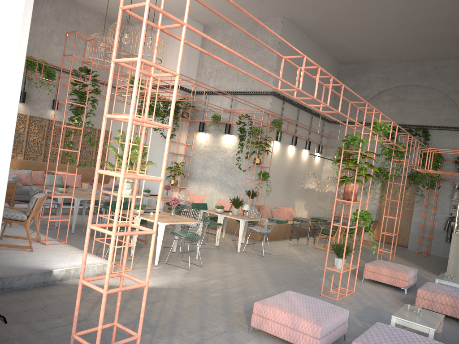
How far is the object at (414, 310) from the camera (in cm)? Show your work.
Endpoints: (407, 306), (423, 312)
Physical span: about 23.2 cm
Apparent span = sqrt((423 - 407)^2 + (312 - 306)^2) = 17 px
Focal length: about 400 px
Distance from the camera = focal length * physical span / apparent span = 400 * 23.2 / 17 = 545.9 cm
